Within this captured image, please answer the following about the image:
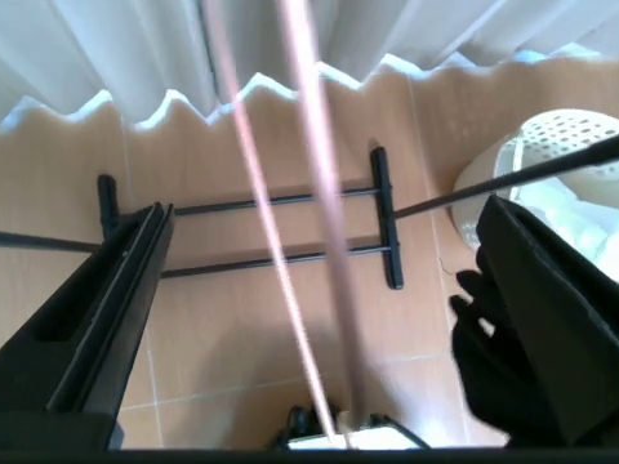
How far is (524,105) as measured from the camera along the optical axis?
1322 millimetres

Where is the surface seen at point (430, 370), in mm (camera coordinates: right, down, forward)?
(339, 391, 1200)

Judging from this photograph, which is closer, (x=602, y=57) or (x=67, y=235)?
(x=67, y=235)

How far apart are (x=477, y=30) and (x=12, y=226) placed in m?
1.33

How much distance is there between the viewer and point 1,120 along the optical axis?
1.08 m

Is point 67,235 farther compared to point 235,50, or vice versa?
point 67,235

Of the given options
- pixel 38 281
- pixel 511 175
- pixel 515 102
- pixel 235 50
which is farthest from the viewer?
pixel 515 102

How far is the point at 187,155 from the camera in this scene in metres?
1.16

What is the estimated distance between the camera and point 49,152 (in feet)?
3.63

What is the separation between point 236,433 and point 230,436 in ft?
0.06

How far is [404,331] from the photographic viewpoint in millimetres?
1199

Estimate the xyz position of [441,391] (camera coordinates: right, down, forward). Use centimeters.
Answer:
(37.2, 44.9, 120.0)

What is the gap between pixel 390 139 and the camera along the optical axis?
1.25 metres

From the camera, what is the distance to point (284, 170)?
1.19m

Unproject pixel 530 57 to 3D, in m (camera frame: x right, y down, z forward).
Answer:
(0.694, -0.550, 1.339)

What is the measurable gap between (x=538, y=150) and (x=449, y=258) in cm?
39.1

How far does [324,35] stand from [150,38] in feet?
1.30

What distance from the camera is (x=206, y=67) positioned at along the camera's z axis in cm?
90.4

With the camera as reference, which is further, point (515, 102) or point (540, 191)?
point (515, 102)

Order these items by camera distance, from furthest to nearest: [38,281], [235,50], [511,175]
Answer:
[38,281] → [235,50] → [511,175]

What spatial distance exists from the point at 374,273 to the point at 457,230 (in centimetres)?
27.5

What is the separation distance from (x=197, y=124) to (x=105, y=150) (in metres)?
0.26

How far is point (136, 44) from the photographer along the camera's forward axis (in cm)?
84.9
